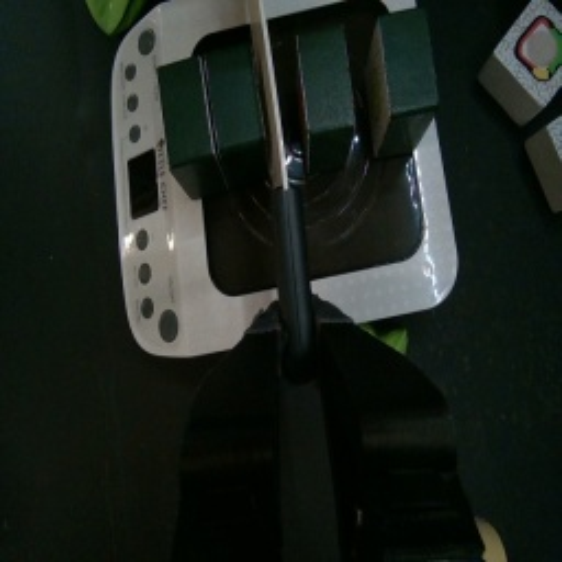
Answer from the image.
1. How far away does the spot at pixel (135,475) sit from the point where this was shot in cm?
about 20.5 centimetres
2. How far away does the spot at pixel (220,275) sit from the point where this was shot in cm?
about 18.6 centimetres
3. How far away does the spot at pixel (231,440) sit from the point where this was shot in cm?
about 7.2 centimetres
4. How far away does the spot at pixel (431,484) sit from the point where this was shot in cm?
about 7.3 centimetres
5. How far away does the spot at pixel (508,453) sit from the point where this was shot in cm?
about 18.7 centimetres
